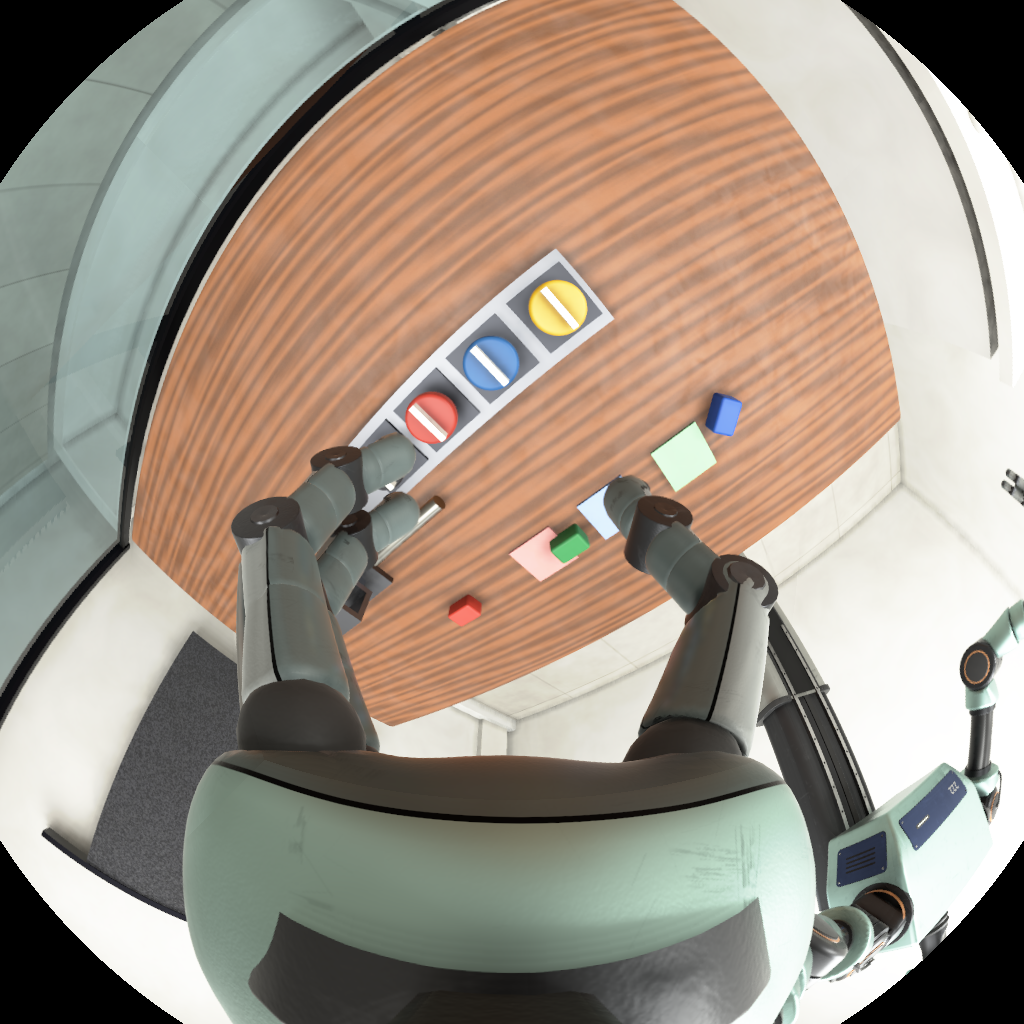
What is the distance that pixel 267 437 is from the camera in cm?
39.1

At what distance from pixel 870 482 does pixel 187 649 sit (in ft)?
11.224

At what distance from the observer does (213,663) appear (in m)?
1.086

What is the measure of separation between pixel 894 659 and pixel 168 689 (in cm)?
310.4

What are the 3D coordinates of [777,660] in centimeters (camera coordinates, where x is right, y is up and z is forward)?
(61.6, -34.5, 64.6)

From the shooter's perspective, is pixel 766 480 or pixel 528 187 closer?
pixel 528 187

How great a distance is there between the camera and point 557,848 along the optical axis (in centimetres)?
2.1

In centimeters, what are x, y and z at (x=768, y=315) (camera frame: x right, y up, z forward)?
(29.5, 22.6, 30.6)

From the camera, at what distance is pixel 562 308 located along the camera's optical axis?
275mm

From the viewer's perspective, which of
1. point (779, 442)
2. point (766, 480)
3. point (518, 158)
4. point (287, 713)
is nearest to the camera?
point (287, 713)

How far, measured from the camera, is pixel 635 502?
111mm

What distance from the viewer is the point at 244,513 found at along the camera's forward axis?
69 mm

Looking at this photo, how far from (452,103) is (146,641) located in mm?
1908

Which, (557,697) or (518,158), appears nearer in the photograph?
(518,158)

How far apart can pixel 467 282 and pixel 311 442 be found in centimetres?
26.1

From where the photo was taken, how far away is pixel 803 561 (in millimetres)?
1620

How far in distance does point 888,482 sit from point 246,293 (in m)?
2.719

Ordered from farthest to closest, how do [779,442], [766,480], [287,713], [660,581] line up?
[766,480], [779,442], [660,581], [287,713]

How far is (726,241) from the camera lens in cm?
26.7

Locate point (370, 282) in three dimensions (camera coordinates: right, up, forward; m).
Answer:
(-0.144, 0.233, 0.303)

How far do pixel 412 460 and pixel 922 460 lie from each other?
2.397 m

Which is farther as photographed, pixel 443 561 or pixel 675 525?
pixel 443 561

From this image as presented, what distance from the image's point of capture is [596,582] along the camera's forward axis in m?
0.515
